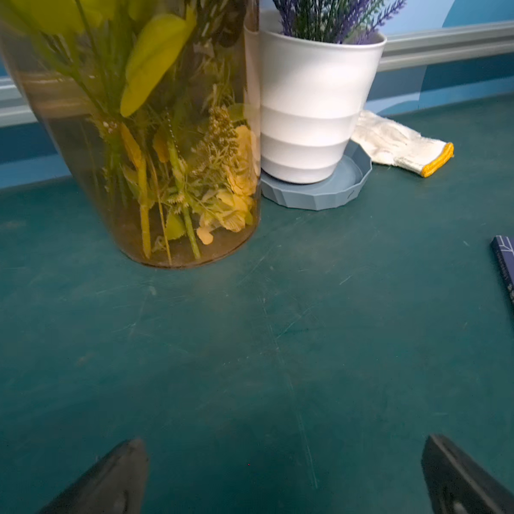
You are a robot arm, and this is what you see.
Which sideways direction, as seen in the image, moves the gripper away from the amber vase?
right
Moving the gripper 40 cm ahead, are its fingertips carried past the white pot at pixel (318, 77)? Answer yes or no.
yes
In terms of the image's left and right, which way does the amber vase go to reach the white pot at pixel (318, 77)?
right
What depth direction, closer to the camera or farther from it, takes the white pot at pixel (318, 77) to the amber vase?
closer
